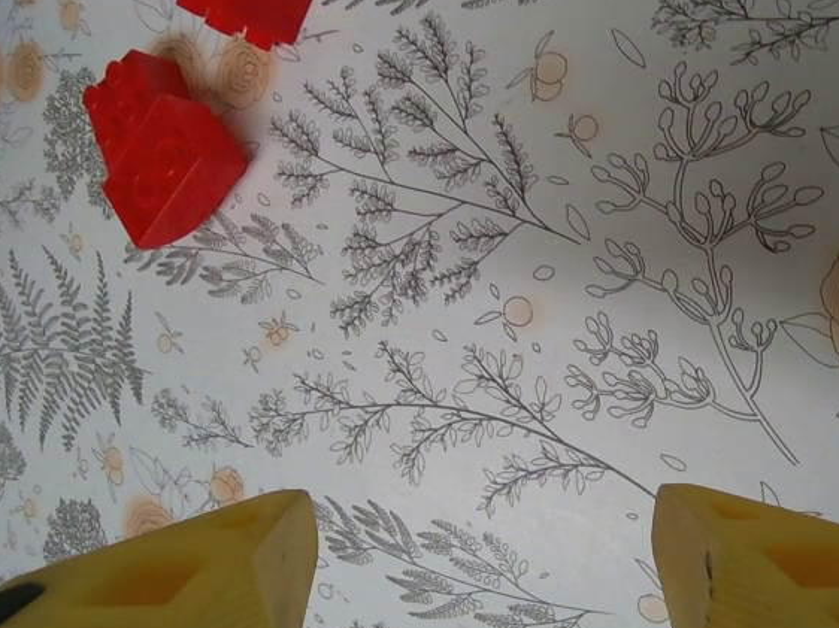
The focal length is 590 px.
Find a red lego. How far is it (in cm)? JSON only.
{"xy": [172, 158], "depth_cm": 20.2}
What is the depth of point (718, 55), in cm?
14.4
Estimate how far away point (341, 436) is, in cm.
20.3
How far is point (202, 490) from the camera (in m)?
0.237
